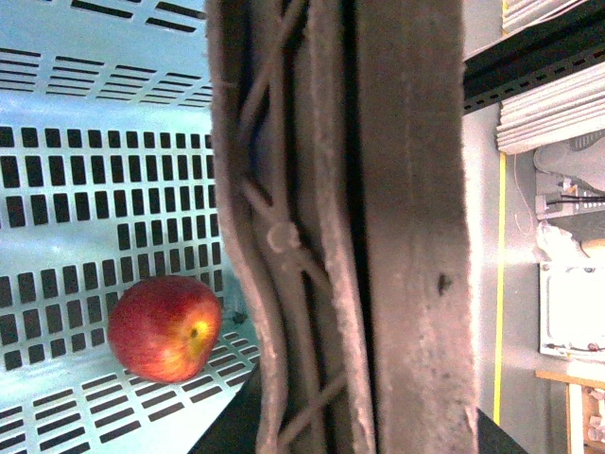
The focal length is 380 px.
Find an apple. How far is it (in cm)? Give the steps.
Pixel: (164, 322)
Opposite edges: (118, 303), (210, 349)
Span in pixels = √((210 − 118)² + (349 − 303)²) = 103 px
True span ≈ 6.9 cm
Distance = focal length × true span / span in pixels = 380 × 6.9 / 103 = 25.5 cm
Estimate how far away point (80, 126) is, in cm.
25.3
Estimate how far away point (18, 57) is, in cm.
17.3
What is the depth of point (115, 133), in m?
0.268
